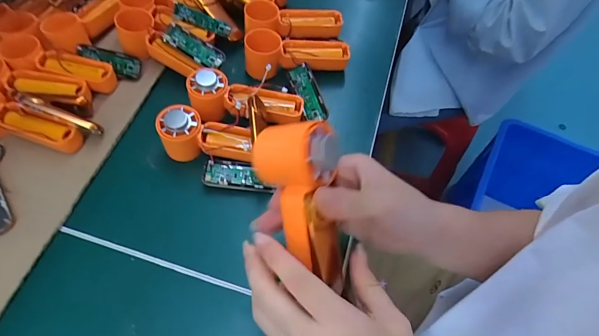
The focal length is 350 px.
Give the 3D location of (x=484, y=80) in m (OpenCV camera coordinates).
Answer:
(0.348, -0.166, 0.688)

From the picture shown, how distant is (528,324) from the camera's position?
0.829ft

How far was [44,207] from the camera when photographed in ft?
1.104

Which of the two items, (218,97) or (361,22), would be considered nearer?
(218,97)

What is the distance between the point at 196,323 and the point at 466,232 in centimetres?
24.0

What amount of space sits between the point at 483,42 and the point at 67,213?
63.3 centimetres

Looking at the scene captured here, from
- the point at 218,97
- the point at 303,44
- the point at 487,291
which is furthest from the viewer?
the point at 303,44

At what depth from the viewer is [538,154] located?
943 mm

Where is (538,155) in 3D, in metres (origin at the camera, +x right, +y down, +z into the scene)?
(0.615, -0.032, 0.944)

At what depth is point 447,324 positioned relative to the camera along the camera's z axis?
1.041ft

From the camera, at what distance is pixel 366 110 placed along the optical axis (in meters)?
0.705

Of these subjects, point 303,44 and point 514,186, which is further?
point 514,186

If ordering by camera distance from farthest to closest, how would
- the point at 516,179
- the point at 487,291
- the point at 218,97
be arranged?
the point at 516,179 → the point at 218,97 → the point at 487,291

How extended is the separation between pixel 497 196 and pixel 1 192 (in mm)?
1087

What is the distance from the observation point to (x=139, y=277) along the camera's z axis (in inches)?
12.34

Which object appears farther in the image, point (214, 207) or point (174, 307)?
point (214, 207)

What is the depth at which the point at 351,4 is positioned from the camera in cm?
54.8

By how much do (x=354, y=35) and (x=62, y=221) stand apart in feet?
1.643

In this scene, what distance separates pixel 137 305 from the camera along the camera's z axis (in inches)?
11.87

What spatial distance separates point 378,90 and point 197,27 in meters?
0.366

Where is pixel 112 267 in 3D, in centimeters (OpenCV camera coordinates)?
(-17.5, 9.3, 31.7)

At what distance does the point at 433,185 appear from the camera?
3.623 feet

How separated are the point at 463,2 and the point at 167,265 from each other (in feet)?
1.940
